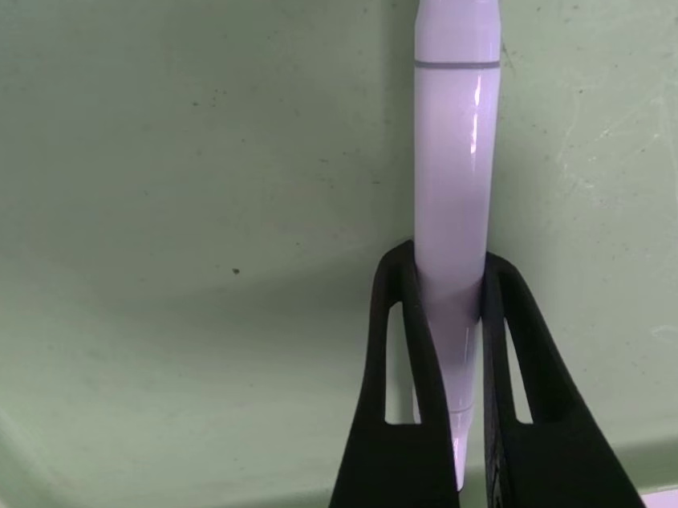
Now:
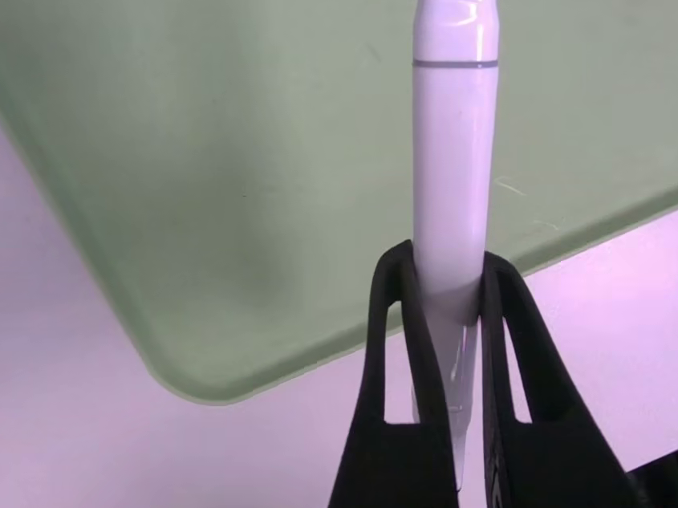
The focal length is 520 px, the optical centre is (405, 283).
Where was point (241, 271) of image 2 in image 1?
[162, 385]
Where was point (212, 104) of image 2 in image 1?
[115, 79]
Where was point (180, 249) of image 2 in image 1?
[50, 334]
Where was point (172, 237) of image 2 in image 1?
[36, 314]
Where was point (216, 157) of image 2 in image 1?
[121, 190]
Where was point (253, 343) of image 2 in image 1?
[178, 480]
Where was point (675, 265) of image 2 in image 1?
out of view
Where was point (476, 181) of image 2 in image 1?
moved
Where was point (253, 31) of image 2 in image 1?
out of view
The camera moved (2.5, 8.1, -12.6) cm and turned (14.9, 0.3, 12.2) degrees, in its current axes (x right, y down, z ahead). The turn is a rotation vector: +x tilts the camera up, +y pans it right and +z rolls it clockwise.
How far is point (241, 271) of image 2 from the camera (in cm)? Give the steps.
Match in image 1: (162, 385)
Lens distortion: small
Corrected for the turn = (162, 385) rotated by (-14.9, -0.3, -12.2) degrees = (178, 594)
Shift in y = 594 - 271 = 323 px
Pixels from centre = 594 - 283 = 311 px
Depth = (focal length * move down - pixels from centre * move ahead) / shift = (520 * 8.1 - 311 * (-12.6)) / 323 = (4212 - (-3918.6)) / 323 = 8130.6 / 323 = 25.2 cm
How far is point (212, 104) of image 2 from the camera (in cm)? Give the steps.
Match in image 1: (115, 79)
Lens distortion: small
Corrected for the turn = (115, 79) rotated by (-14.9, -0.3, -12.2) degrees = (105, 284)
Shift in y = 284 - 104 = 180 px
Pixels from centre = 284 - 283 = 1 px
Depth = (focal length * move down - pixels from centre * move ahead) / shift = (520 * 8.1 - 1 * (-12.6)) / 180 = (4212 - (-12.6)) / 180 = 4224.6 / 180 = 23.5 cm
